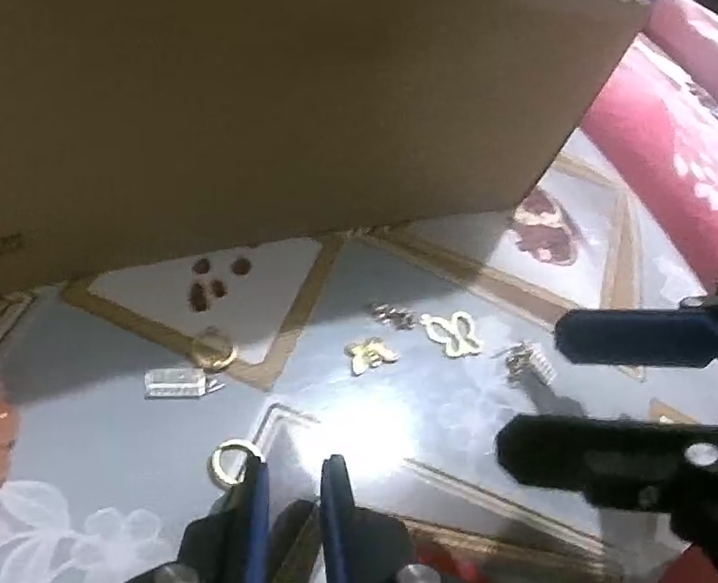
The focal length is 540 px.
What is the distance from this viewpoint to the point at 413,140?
0.538 feet

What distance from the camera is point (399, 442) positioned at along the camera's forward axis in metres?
0.144

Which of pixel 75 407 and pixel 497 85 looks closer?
pixel 75 407

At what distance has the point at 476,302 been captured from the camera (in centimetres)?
19.0

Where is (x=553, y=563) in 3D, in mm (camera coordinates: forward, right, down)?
(137, 59, 77)

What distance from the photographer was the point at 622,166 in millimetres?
326

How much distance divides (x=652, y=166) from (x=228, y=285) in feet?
0.963

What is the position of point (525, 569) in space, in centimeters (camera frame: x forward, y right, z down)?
(13.3, 4.9, 7.6)

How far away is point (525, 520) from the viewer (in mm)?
143

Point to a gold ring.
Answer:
(235,461)

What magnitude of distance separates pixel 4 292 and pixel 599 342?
0.523ft

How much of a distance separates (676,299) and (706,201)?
10.0 cm

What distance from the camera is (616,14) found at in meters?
0.153

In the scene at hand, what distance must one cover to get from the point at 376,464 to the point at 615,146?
11.66 inches

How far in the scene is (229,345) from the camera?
145mm

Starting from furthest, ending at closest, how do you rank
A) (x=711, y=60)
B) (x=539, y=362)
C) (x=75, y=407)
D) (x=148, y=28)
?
(x=711, y=60) → (x=539, y=362) → (x=75, y=407) → (x=148, y=28)

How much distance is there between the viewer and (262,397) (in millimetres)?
139

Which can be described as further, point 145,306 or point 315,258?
point 315,258
